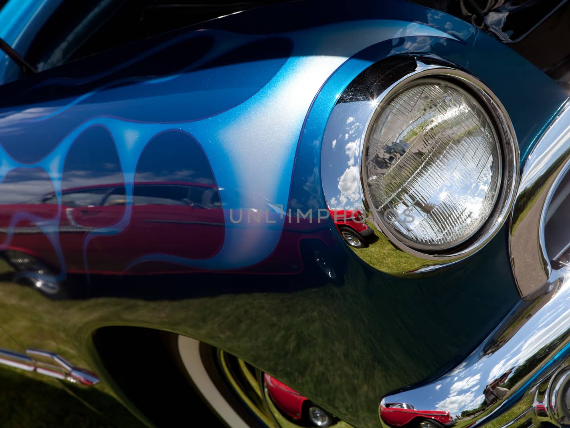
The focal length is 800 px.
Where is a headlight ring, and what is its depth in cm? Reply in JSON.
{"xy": [425, 160], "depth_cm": 79.8}
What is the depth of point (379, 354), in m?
0.851
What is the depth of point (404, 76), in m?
0.780
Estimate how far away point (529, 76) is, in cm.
94.1
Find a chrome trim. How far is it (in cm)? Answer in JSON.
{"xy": [353, 146], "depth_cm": 76.2}
